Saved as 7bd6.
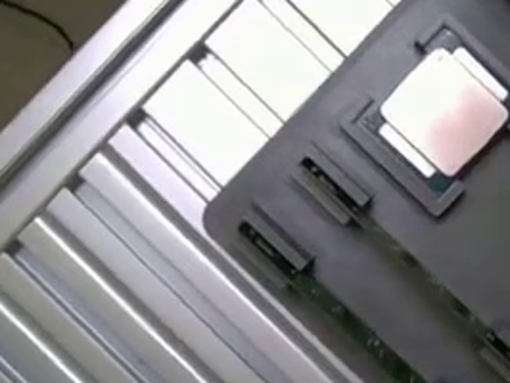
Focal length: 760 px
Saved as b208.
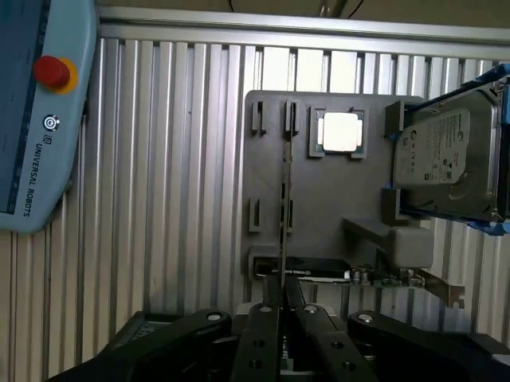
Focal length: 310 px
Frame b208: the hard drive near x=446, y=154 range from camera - 0.263m
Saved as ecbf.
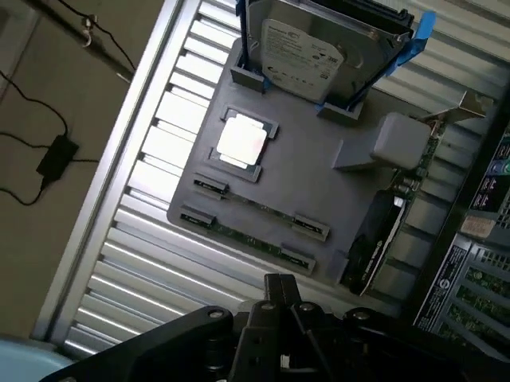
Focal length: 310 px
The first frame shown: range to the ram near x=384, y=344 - 0.317m
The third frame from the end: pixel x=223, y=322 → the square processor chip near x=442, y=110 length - 0.133m
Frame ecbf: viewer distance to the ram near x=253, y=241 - 0.324m
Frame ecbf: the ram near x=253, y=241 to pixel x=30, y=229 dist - 1.228m
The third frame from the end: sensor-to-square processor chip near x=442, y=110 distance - 0.304m
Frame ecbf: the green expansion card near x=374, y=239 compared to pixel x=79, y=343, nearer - the green expansion card near x=374, y=239
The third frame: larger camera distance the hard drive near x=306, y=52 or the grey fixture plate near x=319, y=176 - the grey fixture plate
